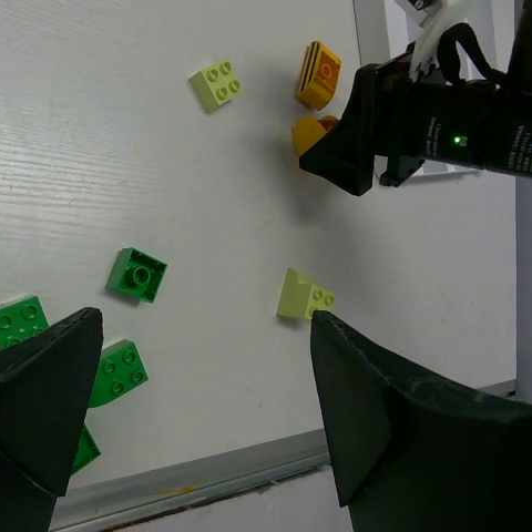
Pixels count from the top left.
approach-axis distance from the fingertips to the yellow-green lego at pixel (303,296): 15.3cm
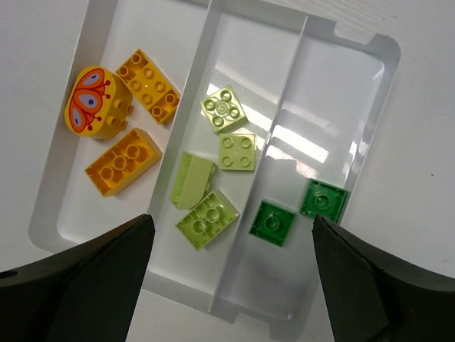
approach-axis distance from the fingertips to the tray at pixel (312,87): 16.0cm
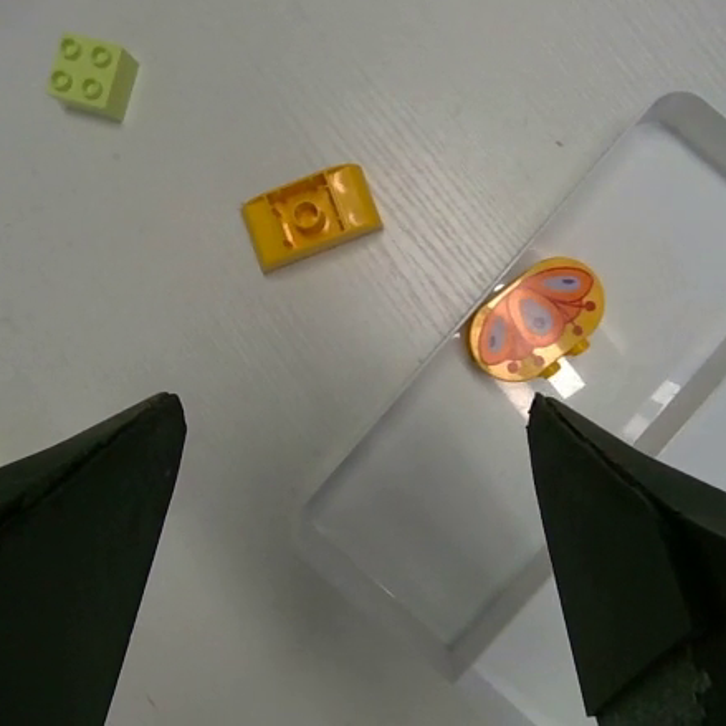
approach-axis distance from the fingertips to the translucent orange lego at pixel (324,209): 15.8cm
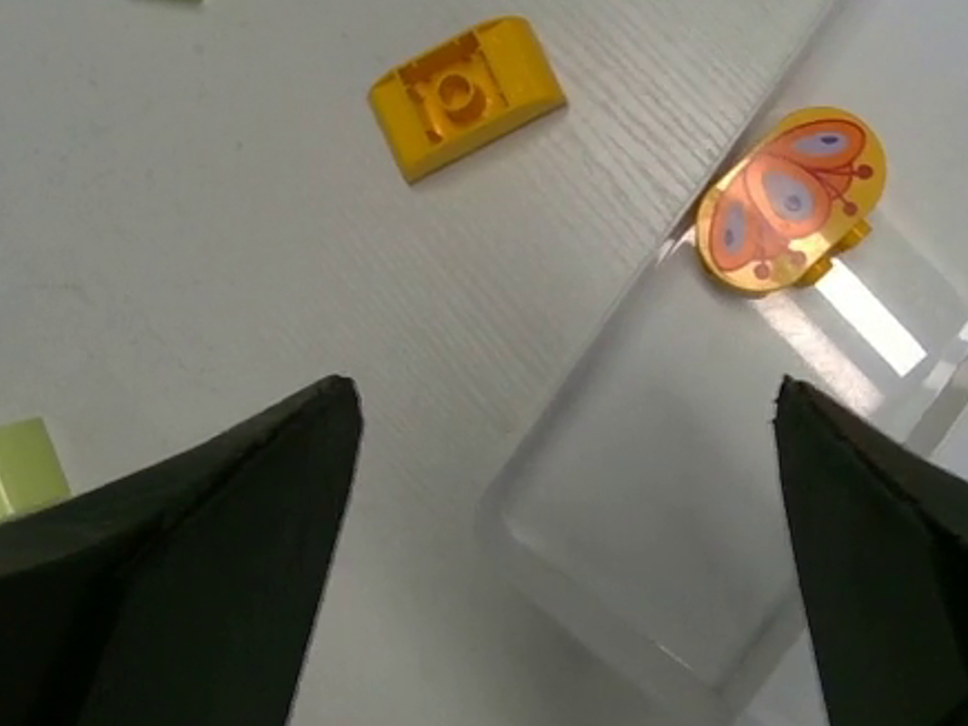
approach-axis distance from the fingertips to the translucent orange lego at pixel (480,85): 15.9cm
